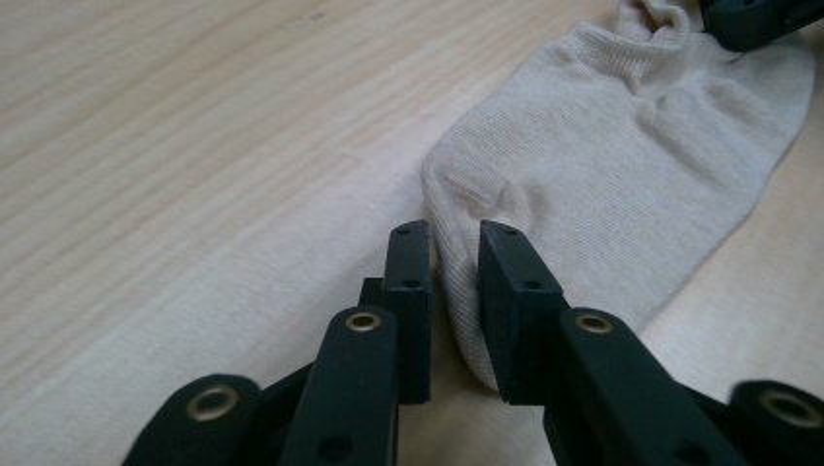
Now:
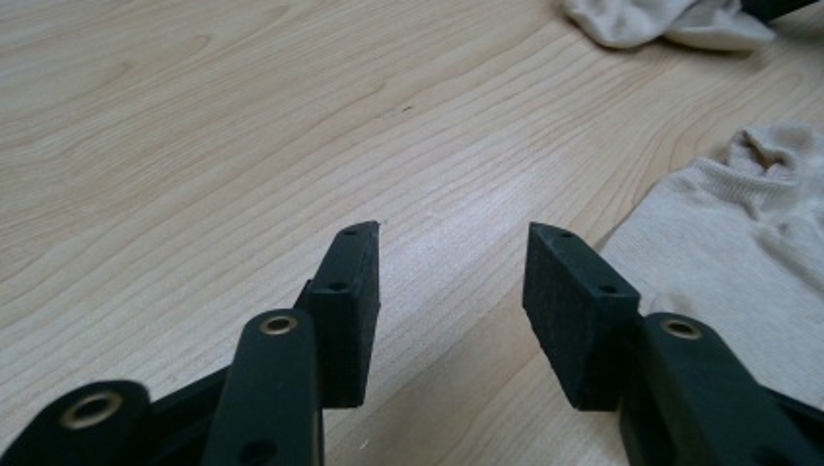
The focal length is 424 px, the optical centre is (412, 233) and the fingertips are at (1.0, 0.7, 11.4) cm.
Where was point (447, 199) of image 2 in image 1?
[370, 130]
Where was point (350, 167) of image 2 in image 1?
[244, 97]
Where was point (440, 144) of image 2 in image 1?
[359, 61]
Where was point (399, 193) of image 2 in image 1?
[307, 126]
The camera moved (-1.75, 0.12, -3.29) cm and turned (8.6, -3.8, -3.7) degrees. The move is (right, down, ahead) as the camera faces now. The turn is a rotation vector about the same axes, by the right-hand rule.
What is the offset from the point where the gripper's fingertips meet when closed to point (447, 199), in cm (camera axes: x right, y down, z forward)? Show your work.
Match in image 1: (370, 130)
Lens distortion: small
Without the rotation = (370, 130) rotated by (-8.6, 3.8, 3.7) degrees = (403, 194)
Shift in x = 403 - 447 = -44 px
Pixels from centre = 403 - 412 = -9 px
Depth = (focal length * move right - pixels from centre * move ahead) / shift = (424 * (-1.75) - (-9) * (-3.29)) / (-44) = (-742 - 29.61) / (-44) = -771.61 / (-44) = 17.5 cm
Right of the camera = (x - centre x) * depth / focal length = (447 - 412) * 17.5 / 424 = 1.4 cm
Down from the camera = (y - centre y) * depth / focal length = (199 - 233) * 17.5 / 424 = -1.4 cm
Offset = (right, down, depth) - fingertips = (1.4, -1.4, 17.5) - (1.0, 0.7, 11.4) = (0.4, -2.1, 6.1) cm
Between the fingers? no
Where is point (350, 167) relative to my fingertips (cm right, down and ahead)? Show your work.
Match in image 1: (244, 97)
Lens distortion: small
Without the rotation = (244, 97) rotated by (-8.6, 3.8, 3.7) degrees = (288, 158)
Shift in x = 288 - 350 = -62 px
Pixels from centre = 288 - 412 = -124 px
Depth = (focal length * move right - pixels from centre * move ahead) / shift = (424 * (-1.75) - (-124) * (-3.29)) / (-62) = (-742 - 407.96) / (-62) = -1149.96 / (-62) = 18.5 cm
Right of the camera = (x - centre x) * depth / focal length = (350 - 412) * 18.5 / 424 = -2.7 cm
Down from the camera = (y - centre y) * depth / focal length = (167 - 233) * 18.5 / 424 = -2.9 cm
Offset = (right, down, depth) - fingertips = (-2.7, -2.9, 18.5) - (1.0, 0.7, 11.4) = (-3.7, -3.6, 7.1) cm
Between the fingers? no
